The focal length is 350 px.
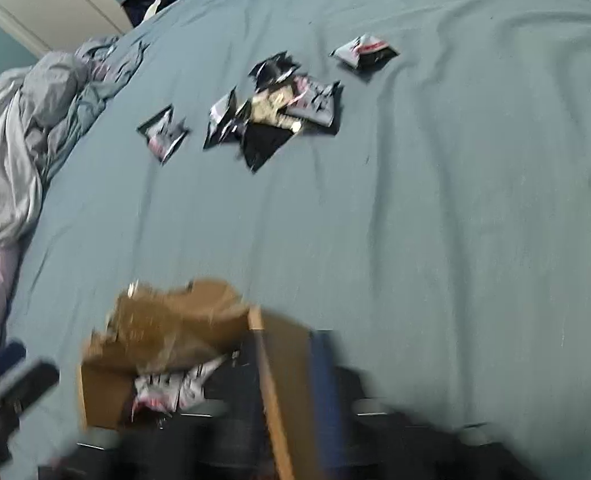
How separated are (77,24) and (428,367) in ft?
8.450

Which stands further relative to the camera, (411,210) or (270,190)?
(270,190)

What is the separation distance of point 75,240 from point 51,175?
0.944 feet

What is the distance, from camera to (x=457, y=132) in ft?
0.831

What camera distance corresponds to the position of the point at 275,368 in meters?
0.172

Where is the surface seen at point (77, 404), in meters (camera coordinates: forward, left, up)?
(0.320, 0.256, -0.191)

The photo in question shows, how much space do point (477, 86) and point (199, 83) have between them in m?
0.375

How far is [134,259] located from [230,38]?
0.373m

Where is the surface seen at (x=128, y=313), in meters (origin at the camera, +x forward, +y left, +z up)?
(0.200, 0.105, -0.046)

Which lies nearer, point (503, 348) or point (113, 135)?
point (503, 348)

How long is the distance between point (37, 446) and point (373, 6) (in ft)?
2.450

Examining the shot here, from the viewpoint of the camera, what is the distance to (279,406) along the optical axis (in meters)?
0.160

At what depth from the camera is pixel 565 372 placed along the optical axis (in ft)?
0.509

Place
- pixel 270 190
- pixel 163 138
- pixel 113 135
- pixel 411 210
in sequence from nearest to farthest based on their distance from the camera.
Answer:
pixel 411 210, pixel 270 190, pixel 163 138, pixel 113 135

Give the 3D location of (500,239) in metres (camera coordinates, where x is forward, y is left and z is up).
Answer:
(0.208, -0.139, 0.001)

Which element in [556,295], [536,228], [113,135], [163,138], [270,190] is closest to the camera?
[556,295]

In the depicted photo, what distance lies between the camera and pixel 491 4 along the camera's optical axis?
29.0 cm

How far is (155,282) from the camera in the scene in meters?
0.332

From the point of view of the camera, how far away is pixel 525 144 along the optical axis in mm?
222

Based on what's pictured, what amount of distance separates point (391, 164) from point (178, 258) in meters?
0.216

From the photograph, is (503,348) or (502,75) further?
(502,75)

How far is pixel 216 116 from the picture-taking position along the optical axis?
351mm

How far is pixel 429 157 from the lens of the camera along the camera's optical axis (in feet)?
0.841
